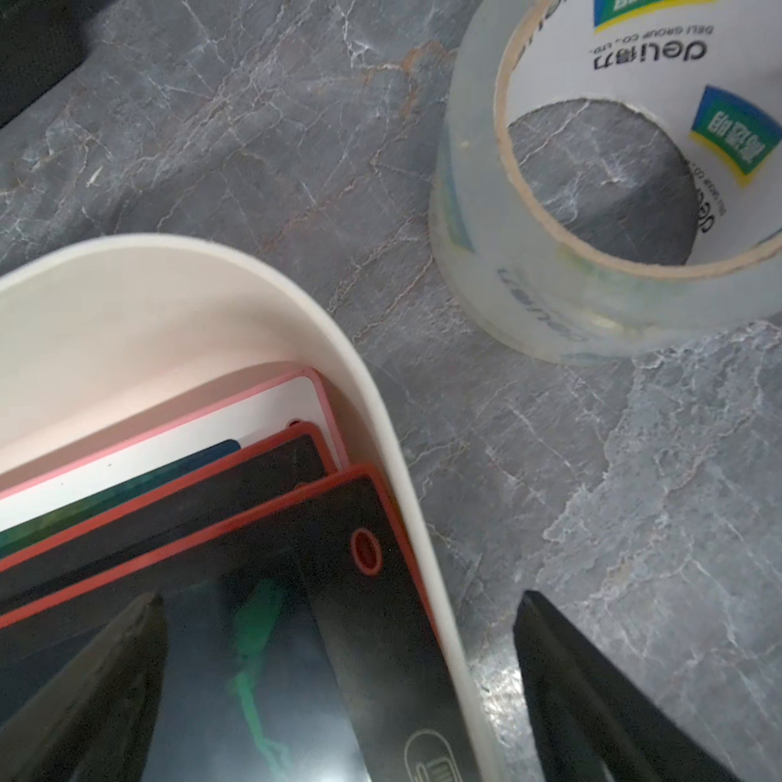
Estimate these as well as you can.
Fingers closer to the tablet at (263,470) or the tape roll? the tablet
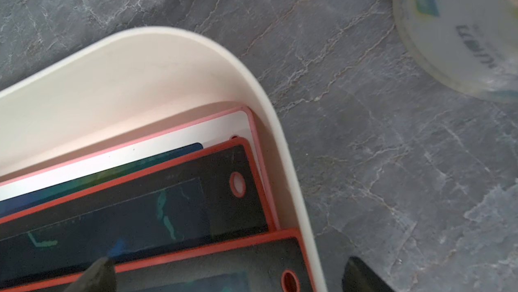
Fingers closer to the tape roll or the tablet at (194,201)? the tablet
